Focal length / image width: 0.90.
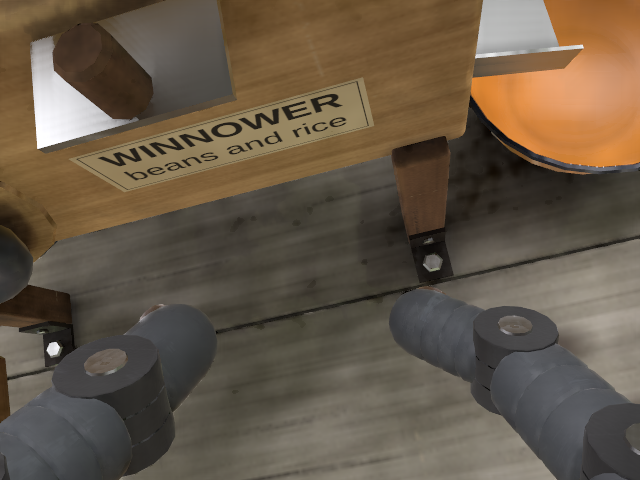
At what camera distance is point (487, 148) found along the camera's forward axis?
16.40 inches

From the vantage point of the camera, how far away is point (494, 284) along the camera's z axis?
395mm

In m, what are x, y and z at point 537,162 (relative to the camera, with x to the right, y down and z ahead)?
(0.136, -0.048, 0.360)

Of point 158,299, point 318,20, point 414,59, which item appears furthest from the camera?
point 158,299

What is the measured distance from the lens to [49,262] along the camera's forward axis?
0.463 meters

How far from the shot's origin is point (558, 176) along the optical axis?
403 millimetres

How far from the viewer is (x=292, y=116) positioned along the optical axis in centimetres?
21.1

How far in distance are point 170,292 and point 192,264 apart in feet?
0.088

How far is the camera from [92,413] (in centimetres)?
9.9

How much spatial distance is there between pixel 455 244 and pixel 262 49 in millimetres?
268

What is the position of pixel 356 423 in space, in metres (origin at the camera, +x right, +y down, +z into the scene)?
(0.025, 0.125, 0.391)

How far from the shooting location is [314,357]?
0.406 metres

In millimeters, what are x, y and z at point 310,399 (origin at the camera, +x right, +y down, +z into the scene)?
(-7, 111, 400)

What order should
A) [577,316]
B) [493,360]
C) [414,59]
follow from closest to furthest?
[493,360], [414,59], [577,316]

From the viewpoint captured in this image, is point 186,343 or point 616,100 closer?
point 186,343

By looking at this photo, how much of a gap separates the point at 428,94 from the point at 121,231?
315mm

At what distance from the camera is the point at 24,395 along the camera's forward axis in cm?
44.1

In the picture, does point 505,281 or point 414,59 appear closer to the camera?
point 414,59

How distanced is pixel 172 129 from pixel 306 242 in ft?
0.754

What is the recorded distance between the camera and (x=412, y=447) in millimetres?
381

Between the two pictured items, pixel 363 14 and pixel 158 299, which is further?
pixel 158 299

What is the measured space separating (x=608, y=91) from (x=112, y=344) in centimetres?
40.0

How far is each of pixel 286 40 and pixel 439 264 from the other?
257 mm
